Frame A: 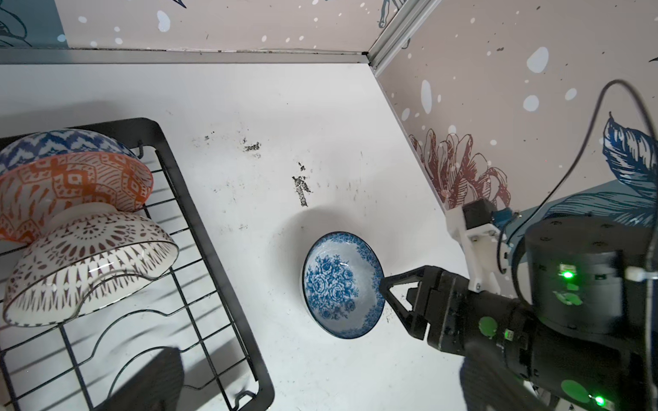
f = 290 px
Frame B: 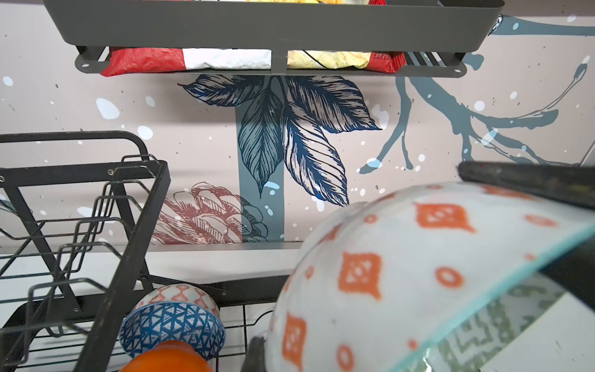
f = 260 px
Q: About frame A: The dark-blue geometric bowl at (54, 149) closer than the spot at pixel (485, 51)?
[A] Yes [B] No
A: [A] Yes
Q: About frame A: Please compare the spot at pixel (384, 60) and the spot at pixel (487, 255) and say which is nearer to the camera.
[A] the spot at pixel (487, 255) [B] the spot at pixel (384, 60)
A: [A] the spot at pixel (487, 255)
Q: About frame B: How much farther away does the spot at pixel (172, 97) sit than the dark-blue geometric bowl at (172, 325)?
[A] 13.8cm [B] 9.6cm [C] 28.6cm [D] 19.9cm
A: [A] 13.8cm
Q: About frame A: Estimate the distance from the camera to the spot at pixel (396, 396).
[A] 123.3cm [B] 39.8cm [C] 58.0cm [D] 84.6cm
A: [B] 39.8cm
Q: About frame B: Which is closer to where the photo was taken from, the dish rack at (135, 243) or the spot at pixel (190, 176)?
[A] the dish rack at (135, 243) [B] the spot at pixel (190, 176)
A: [A] the dish rack at (135, 243)
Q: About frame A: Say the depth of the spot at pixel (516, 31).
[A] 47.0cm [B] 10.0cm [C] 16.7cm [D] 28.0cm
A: [A] 47.0cm
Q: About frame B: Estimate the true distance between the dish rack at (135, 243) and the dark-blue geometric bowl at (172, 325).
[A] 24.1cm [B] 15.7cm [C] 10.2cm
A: [B] 15.7cm
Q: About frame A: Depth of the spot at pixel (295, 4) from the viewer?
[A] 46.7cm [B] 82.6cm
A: [A] 46.7cm
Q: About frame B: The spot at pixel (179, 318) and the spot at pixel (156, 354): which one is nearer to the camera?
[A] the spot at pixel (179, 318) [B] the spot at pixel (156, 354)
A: [B] the spot at pixel (156, 354)
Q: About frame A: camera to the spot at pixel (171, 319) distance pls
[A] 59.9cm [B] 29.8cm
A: [B] 29.8cm
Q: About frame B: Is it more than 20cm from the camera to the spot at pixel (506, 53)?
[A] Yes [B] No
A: [A] Yes
